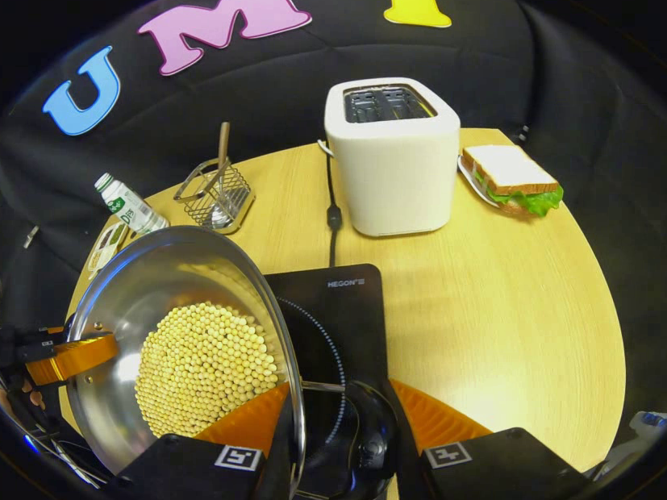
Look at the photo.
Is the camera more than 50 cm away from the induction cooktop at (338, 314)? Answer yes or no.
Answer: no
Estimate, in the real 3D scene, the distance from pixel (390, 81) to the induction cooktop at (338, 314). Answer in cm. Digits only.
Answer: 33.2
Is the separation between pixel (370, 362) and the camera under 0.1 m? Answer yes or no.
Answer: no
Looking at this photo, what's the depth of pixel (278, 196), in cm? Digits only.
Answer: 41.7
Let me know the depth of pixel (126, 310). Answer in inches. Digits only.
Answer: 7.7
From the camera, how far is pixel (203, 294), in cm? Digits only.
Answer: 20.3
